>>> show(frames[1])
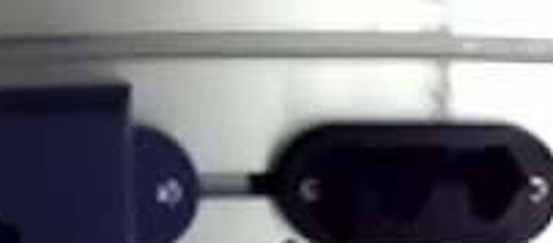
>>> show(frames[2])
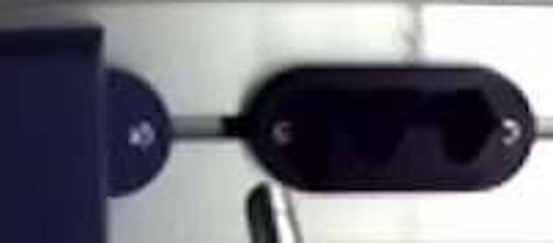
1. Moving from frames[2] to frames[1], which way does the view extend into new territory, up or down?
up
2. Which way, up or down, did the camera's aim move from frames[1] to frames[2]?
down
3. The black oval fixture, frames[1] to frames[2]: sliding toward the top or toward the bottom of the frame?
toward the top
